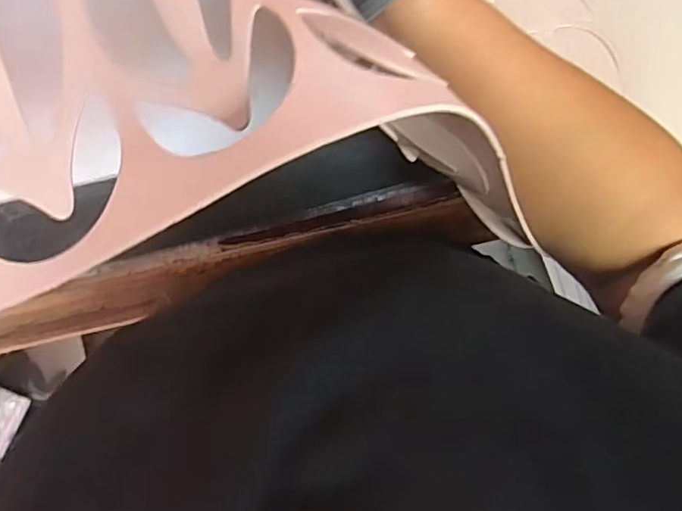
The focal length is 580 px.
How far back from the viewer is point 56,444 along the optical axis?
216mm

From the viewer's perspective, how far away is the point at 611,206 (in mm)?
273

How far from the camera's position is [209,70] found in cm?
22.8

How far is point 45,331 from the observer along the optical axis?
423 millimetres

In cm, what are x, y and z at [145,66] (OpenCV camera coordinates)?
(-8.0, -7.9, 22.9)

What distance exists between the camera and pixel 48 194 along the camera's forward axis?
0.23 metres

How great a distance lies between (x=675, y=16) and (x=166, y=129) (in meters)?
0.38

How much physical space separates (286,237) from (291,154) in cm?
24.3

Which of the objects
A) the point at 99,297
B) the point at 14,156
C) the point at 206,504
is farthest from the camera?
the point at 99,297

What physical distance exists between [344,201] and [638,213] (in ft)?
0.71

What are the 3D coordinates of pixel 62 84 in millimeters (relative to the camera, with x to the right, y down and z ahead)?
(-112, -70, 225)

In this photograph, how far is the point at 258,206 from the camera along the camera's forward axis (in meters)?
0.43

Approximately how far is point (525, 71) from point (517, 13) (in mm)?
179

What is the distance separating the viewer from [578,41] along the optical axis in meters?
0.40

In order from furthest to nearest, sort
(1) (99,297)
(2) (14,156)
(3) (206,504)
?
(1) (99,297) → (2) (14,156) → (3) (206,504)

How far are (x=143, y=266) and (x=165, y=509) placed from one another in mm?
269

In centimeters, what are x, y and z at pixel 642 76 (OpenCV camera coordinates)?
(22.7, -13.9, 42.2)

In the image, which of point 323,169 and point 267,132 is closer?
point 267,132

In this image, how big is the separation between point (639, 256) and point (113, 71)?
25.3cm

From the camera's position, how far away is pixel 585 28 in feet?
1.32

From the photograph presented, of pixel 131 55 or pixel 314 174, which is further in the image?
pixel 314 174

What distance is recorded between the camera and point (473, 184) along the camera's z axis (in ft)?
0.93
